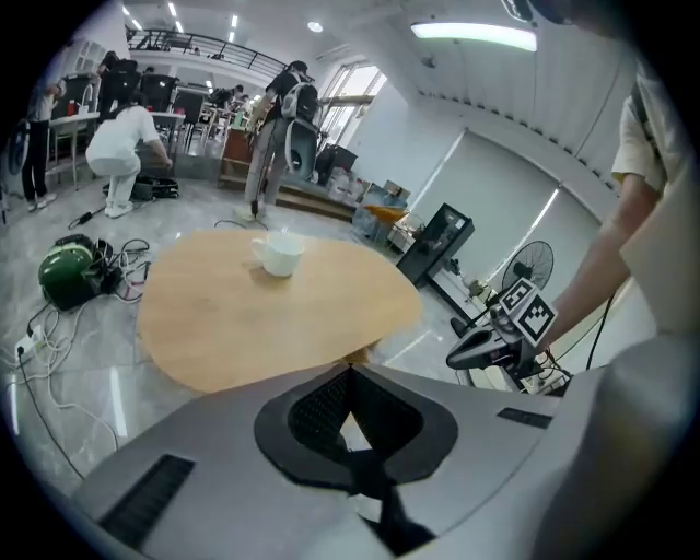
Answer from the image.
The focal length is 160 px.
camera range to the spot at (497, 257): 2.00 m
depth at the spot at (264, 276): 0.42 m
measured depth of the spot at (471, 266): 2.28 m
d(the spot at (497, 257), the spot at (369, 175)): 2.94 m
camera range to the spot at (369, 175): 3.26 m
